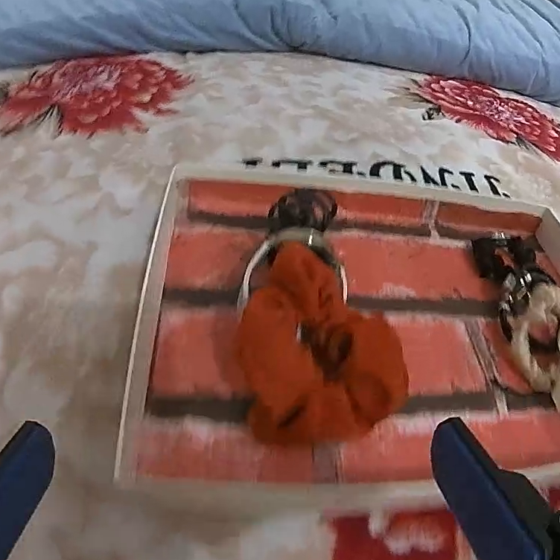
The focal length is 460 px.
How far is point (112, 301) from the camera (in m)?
0.28
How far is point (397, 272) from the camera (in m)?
0.31
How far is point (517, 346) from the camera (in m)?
0.25
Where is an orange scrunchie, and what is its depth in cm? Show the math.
Pixel: (324, 388)
Endpoints: (299, 243), (335, 441)
Span in pixels = sqrt((335 - 299)**2 + (441 - 243)**2) = 201 px
Real span ~ 9.8 cm
Depth = focal length * real span / span in pixels = 460 * 9.8 / 201 = 22.4 cm
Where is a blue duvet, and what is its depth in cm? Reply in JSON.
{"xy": [1, 15], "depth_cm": 54.6}
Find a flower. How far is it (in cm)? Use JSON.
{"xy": [477, 106], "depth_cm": 58.0}
